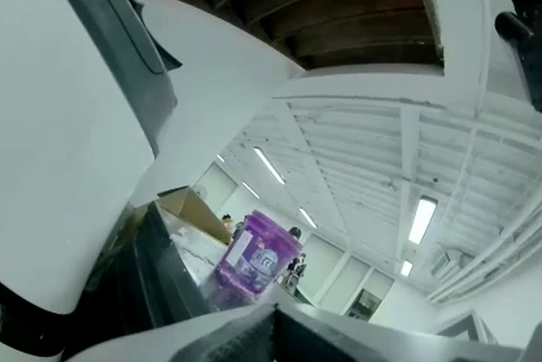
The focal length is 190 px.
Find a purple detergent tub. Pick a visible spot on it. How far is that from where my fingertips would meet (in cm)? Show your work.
Where the fingertips would meet: pixel (284, 297), depth ≈ 11.0 cm
Purple detergent tub: pixel (263, 249), depth ≈ 42.1 cm
Forward = object depth - fingertip depth = 42.1 - 11.0 = 31.1 cm
Right of the fingertips ≈ -2.4 cm
Down from the fingertips ≈ 3.9 cm
Distance = √(forward² + right² + down²) = √(31.1² + (-2.4)² + 3.9²) = 31.4 cm
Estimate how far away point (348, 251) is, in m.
4.999
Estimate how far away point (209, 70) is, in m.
1.214
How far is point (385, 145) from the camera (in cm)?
200.8
